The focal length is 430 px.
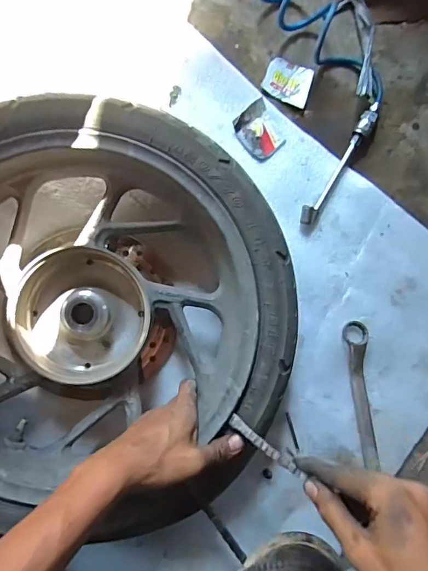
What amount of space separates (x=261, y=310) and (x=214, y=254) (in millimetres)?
85

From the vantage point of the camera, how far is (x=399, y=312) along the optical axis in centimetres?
60.2

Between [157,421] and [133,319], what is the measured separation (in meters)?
0.135

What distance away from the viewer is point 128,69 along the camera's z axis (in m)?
0.585

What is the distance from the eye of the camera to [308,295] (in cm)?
58.7

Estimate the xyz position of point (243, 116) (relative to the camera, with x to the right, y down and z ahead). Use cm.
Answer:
(4.0, -22.8, 58.4)

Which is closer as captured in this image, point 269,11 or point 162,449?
point 162,449

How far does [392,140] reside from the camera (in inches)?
24.09

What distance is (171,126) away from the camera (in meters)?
0.459

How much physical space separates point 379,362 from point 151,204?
0.381 metres

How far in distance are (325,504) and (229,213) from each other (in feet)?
0.951

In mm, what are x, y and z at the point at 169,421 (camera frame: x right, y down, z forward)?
(-45, 137, 438)

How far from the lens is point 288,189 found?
1.941 ft

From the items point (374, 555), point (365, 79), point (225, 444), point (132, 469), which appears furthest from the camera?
point (365, 79)

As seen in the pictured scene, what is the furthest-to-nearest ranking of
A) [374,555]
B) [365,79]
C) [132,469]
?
[365,79] → [132,469] → [374,555]

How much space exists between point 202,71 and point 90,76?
151 millimetres

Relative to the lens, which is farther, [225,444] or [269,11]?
[269,11]

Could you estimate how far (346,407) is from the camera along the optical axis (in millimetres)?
589

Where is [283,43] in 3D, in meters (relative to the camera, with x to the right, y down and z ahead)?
(0.097, -0.338, 0.606)

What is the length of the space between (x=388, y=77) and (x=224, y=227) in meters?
0.362

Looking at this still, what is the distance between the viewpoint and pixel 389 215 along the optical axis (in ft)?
1.956

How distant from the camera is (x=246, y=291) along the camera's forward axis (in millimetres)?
469

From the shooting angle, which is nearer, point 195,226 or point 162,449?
point 162,449
